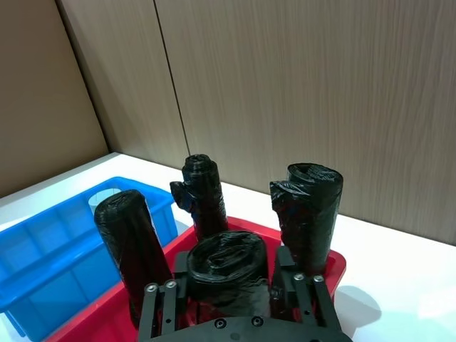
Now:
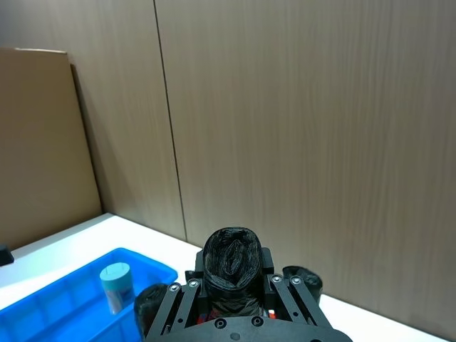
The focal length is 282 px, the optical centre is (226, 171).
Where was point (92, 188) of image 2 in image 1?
[95, 127]
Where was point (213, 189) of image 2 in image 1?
[214, 107]
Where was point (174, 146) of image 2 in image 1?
[167, 61]
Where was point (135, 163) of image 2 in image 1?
[131, 91]
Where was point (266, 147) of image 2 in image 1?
[272, 38]
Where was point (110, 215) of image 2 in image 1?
[116, 154]
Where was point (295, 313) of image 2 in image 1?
on the gripper
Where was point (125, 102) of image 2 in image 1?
[110, 16]
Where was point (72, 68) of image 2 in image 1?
out of view
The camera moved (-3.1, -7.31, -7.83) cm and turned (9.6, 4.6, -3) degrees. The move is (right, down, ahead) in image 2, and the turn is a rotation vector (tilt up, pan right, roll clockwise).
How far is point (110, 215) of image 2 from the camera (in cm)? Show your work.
Same point in image 1: (116, 154)
Lens distortion: small
Corrected for the turn = (116, 154) rotated by (-9.6, -4.6, 3) degrees = (89, 195)
Disparity in x = 89 − 110 = -21 px
Pixels from centre = 89 − 226 = -137 px
Depth = (focal length × move right − pixels from centre × move ahead) ÷ disparity = (282 × (-3.1) − (-137) × (-7.83)) ÷ (-21) = (-874.2 − 1072.71) ÷ (-21) = -1946.91 ÷ (-21) = 92.7 cm
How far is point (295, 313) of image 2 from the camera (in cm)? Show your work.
Same point in image 1: it moves with the camera, so can't triangulate
Depth ≈ 11.9 cm
